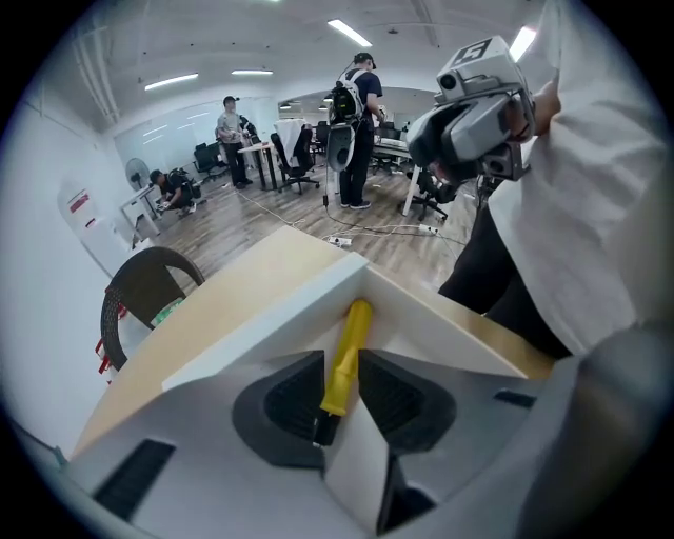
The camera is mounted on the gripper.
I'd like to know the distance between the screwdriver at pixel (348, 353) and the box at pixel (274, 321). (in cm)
7.1 cm.
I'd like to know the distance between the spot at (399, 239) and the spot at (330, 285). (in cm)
158.7 cm.
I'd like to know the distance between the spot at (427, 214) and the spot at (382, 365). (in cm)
228.9 cm.
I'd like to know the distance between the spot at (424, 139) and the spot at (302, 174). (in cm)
246.1 cm.
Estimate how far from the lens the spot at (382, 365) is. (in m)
0.079 m.
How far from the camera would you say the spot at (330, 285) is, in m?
0.112 m.
